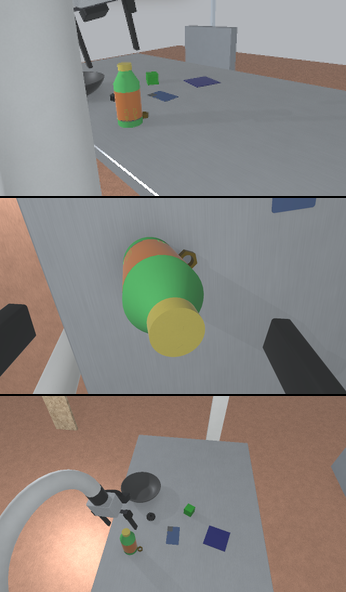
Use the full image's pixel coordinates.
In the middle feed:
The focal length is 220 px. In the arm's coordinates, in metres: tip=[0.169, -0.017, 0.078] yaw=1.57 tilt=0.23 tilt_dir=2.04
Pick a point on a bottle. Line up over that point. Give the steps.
Bottle: pixel (162, 297)
Going straight down, the gripper lands at: (142, 292)
Gap right in the image ~ 0.011 m
Gap up in the image ~ 0.001 m
Image right, in the arm's axes = (cos(yaw), sin(yaw)) = (cos(1.57), sin(1.57)) = (0.001, 1.000)
Image up, in the arm's axes = (-sin(yaw), cos(yaw)) = (-1.000, 0.001)
Move = gap right * image right + gap up * image up = 0.011 * (0.001, 1.000) + 0.001 * (-1.000, 0.001) = (-0.001, 0.011) m
Target = tip + move = (0.169, -0.017) + (-0.001, 0.011) = (0.168, -0.006) m
Length of the move = sqrt((-0.001)**2 + 0.011**2) = 0.011 m
Lined up before moving (within 0.02 m)? 0.011 < 0.02, so yes
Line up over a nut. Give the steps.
Nut: pixel (192, 255)
Going straight down, the gripper lands at: (142, 292)
Gap right in the image ~ 0.061 m
Gap up in the image ~ -0.001 m
Image right, in the arm's axes = (cos(yaw), sin(yaw)) = (cos(1.57), sin(1.57)) = (0.001, 1.000)
Image up, in the arm's axes = (-sin(yaw), cos(yaw)) = (-1.000, 0.001)
Move = gap right * image right + gap up * image up = 0.061 * (0.001, 1.000) + (-0.001) * (-1.000, 0.001) = (0.001, 0.061) m
Target = tip + move = (0.169, -0.017) + (0.001, 0.061) = (0.170, 0.044) m
Length of the move = sqrt(0.001**2 + 0.061**2) = 0.061 m
Lined up before moving (within 0.02 m)? 0.061 >= 0.02, so no
